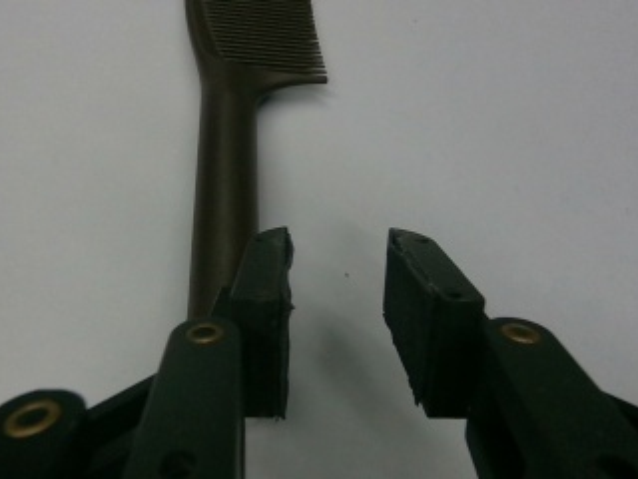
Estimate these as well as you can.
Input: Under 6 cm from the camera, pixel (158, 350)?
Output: no
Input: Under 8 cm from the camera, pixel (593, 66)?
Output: no
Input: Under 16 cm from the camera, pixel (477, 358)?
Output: yes
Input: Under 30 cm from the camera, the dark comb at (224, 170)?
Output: yes
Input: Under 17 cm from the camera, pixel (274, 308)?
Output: yes
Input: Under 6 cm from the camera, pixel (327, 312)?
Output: no
